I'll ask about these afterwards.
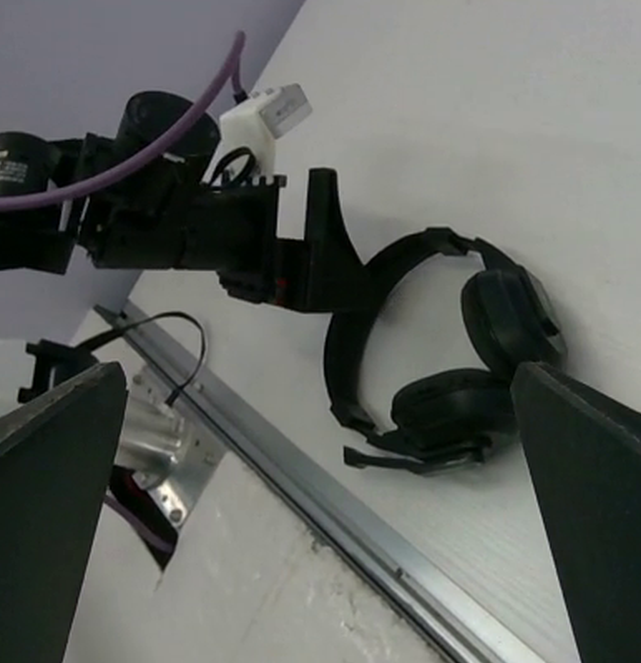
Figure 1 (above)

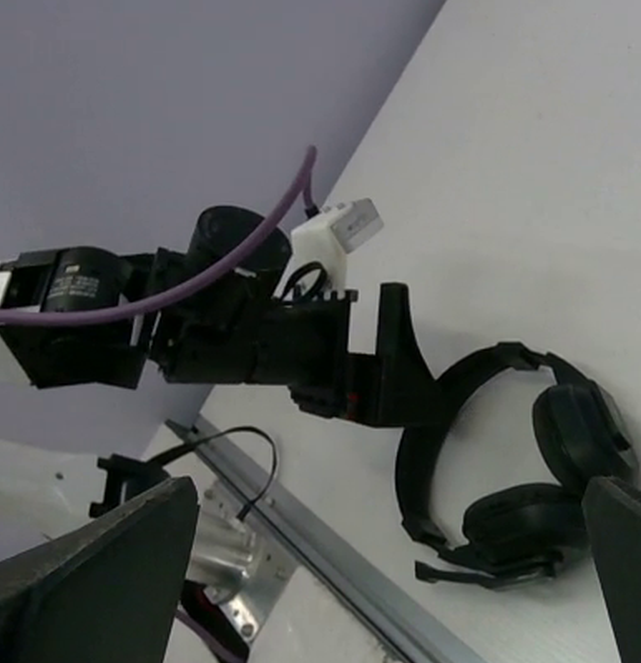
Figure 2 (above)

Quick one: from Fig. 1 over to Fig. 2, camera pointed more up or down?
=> up
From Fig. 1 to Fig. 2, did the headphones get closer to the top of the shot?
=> no
